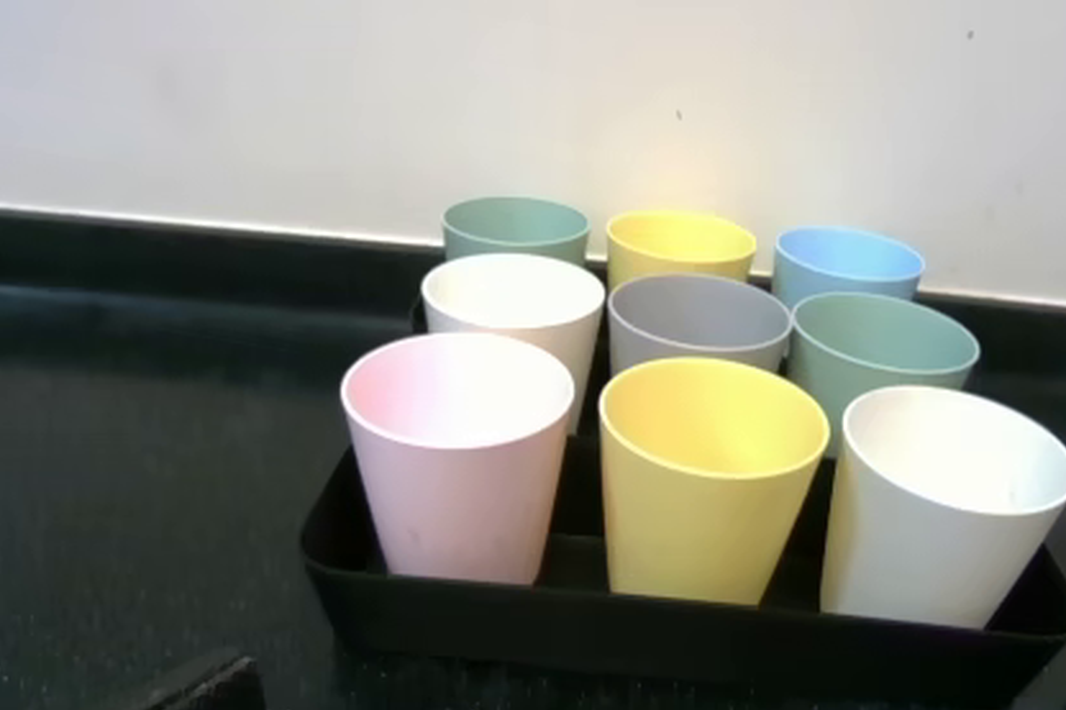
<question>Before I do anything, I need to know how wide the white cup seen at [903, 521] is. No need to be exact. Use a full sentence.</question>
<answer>A gripper closing on the white cup seen at [903, 521] needs an opening of about 0.07 metres.</answer>
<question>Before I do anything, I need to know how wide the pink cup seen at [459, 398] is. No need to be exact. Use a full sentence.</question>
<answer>A gripper closing on the pink cup seen at [459, 398] needs an opening of about 0.07 metres.</answer>
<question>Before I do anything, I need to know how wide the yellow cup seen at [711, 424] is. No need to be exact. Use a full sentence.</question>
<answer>A gripper closing on the yellow cup seen at [711, 424] needs an opening of about 0.07 metres.</answer>
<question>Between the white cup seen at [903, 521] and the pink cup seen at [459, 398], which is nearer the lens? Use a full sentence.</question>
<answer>Looking at the pink cup seen at [459, 398] and the white cup seen at [903, 521], what sits nearer the lens is the white cup.</answer>
